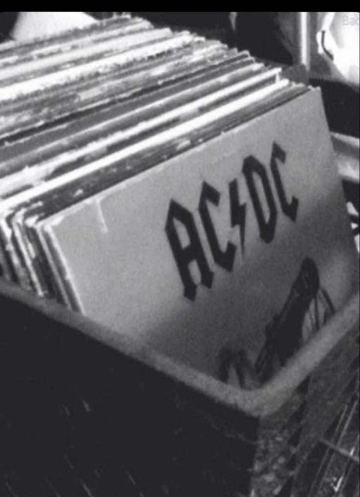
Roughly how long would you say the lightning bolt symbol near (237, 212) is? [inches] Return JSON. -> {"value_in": 2.7}
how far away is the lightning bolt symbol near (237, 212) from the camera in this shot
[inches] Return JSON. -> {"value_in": 38.2}
